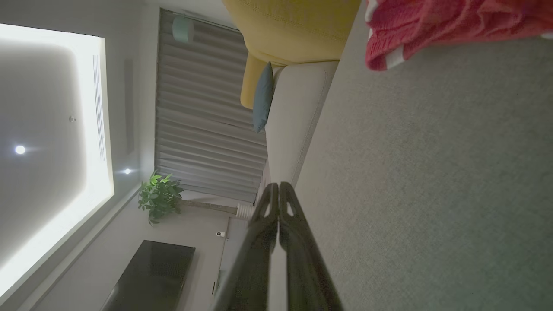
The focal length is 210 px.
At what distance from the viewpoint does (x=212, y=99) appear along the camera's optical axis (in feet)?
11.969

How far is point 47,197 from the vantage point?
2082 mm

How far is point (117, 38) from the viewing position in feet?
8.943

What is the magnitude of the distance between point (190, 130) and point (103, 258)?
2318 millimetres

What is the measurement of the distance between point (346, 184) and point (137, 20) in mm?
4187

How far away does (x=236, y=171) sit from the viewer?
14.052 feet

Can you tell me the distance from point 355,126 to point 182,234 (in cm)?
356.4

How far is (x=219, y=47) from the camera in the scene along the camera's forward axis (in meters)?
3.310

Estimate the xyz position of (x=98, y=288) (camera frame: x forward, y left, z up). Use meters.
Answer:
(2.312, 2.015, -1.311)

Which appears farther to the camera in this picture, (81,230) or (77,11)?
(81,230)

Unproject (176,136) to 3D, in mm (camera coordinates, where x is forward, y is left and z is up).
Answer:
(3870, 1827, 664)

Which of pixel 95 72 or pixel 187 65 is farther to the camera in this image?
pixel 187 65

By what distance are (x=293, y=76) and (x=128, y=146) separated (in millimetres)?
3658

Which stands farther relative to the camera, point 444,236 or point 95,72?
point 95,72

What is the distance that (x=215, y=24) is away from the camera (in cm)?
315.0

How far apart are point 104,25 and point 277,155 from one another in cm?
312.1

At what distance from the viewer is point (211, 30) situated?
3.198m

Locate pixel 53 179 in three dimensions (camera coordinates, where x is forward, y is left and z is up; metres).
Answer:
(2.119, 2.327, -0.077)

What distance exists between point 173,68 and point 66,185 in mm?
2249

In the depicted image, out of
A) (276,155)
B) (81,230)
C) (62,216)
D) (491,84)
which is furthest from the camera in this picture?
(81,230)

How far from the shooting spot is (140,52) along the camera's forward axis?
3194 millimetres

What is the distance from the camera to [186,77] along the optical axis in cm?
346.9

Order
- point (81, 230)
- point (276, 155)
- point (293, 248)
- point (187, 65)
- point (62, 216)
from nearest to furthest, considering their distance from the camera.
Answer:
point (293, 248) < point (276, 155) < point (62, 216) < point (81, 230) < point (187, 65)
